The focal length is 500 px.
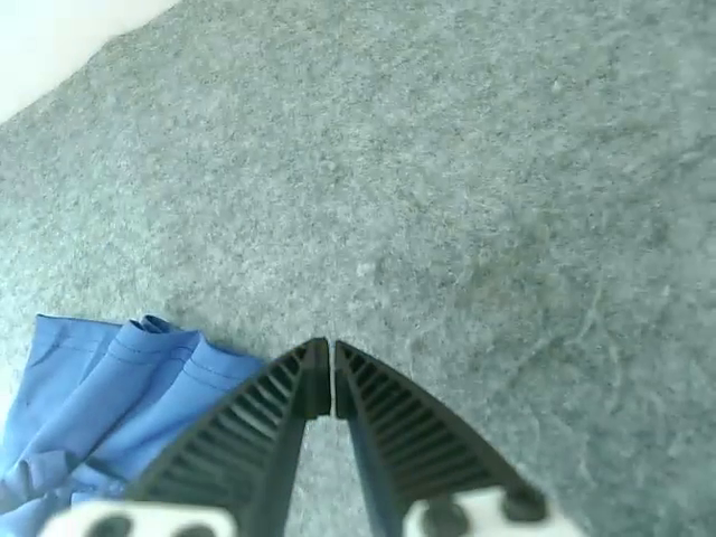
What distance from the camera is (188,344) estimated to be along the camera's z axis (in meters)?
0.26

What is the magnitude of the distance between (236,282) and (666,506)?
0.22 m

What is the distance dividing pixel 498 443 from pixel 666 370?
72 mm

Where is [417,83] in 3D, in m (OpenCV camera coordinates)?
(0.036, -0.106, 0.289)

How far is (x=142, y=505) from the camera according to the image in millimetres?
76

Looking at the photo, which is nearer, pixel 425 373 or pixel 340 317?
pixel 425 373

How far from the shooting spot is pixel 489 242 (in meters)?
0.24

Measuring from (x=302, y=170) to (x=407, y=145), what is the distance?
6.3 cm

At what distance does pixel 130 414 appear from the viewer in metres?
0.26

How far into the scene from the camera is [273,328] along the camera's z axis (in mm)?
268

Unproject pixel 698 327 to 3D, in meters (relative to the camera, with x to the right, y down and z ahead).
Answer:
(0.137, 0.023, 0.203)

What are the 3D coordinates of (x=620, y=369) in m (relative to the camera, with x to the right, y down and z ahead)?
(0.108, 0.041, 0.207)

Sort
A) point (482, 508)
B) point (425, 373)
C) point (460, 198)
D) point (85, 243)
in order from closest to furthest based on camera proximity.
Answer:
point (482, 508) < point (425, 373) < point (460, 198) < point (85, 243)

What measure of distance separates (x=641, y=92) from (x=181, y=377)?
0.864 ft

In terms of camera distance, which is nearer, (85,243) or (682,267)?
(682,267)

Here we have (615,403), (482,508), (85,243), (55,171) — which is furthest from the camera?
(55,171)

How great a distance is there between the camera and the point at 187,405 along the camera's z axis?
0.25 meters

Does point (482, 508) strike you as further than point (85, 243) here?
No

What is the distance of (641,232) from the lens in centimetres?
22.2

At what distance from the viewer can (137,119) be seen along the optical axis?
361 millimetres

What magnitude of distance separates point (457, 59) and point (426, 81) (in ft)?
0.07

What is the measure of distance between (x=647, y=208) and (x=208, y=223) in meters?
0.23

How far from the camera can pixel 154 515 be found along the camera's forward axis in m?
0.07
